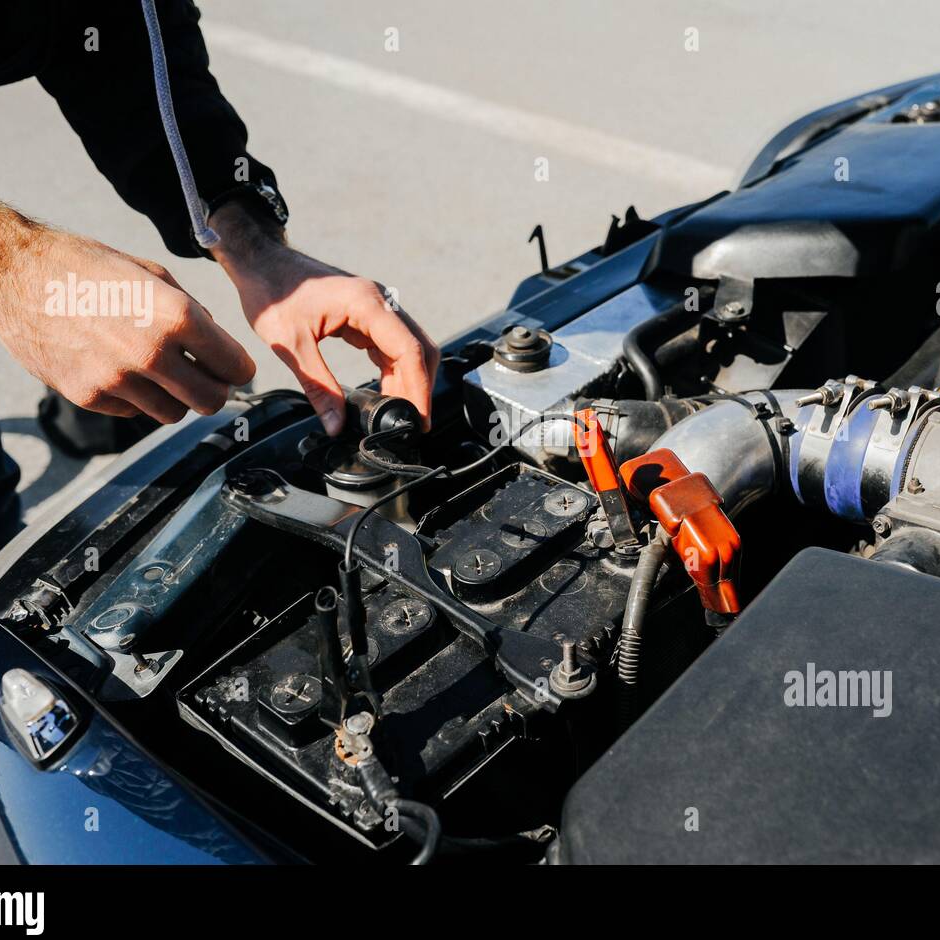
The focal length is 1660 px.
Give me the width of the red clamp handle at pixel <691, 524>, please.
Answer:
about 39 millimetres
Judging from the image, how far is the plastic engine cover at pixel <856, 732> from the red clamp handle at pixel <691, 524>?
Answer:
about 189 millimetres
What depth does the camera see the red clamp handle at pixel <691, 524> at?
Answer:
about 1017 millimetres
